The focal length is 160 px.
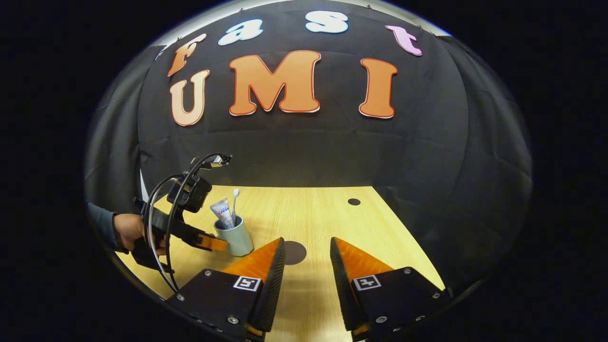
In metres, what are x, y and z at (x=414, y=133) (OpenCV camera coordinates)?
(0.493, -0.218, 0.529)

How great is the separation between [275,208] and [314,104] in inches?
18.23

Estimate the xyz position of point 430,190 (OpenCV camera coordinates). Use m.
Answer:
(0.614, 0.080, 0.553)

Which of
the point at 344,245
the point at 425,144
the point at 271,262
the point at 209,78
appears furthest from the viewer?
the point at 425,144

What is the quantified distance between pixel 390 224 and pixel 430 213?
0.383 metres

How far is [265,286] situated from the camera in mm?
68

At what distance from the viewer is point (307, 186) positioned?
2.330ft

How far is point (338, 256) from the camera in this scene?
0.110 meters

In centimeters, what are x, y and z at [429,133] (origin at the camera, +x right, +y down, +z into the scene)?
(57.7, -22.4, 50.0)

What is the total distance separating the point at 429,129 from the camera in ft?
1.620

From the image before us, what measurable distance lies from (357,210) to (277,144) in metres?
0.430

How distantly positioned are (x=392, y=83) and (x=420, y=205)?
2.182 feet

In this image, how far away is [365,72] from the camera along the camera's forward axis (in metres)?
0.424

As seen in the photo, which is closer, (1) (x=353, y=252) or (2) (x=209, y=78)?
(1) (x=353, y=252)

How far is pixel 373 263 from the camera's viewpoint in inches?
3.47

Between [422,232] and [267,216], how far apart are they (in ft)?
2.698

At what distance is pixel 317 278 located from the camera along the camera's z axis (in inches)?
10.49

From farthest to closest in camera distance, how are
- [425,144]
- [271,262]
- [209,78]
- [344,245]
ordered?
1. [425,144]
2. [209,78]
3. [344,245]
4. [271,262]

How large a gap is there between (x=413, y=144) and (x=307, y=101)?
51.1cm

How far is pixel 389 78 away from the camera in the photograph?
415mm

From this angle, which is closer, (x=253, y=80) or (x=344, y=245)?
(x=344, y=245)

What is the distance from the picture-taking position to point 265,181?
0.697 meters
